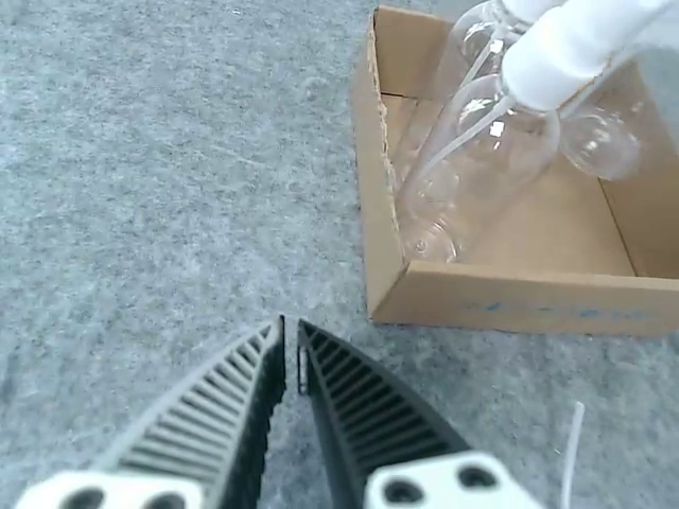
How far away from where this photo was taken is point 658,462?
207mm

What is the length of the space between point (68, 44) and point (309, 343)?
19.6cm

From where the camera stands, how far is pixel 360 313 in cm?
20.5

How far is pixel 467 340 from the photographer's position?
0.211m

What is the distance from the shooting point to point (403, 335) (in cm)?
20.5

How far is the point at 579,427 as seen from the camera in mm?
206

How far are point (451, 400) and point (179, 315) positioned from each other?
0.115 metres

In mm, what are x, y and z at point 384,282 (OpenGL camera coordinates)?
(21, -12, -187)

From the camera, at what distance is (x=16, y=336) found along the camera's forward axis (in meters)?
0.172

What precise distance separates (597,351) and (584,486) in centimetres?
6.0

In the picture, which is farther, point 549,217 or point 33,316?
point 549,217

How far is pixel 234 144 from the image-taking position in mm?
218

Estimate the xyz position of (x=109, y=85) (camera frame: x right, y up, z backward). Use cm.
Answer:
(-10.1, 7.7, -22.1)

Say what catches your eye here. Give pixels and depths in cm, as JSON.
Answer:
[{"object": "box", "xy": [510, 301], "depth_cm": 19.1}]

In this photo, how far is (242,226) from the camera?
206 mm

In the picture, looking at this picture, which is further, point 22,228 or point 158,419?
point 22,228

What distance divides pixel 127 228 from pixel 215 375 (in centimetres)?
11.0

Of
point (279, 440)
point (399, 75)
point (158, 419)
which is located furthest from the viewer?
point (399, 75)
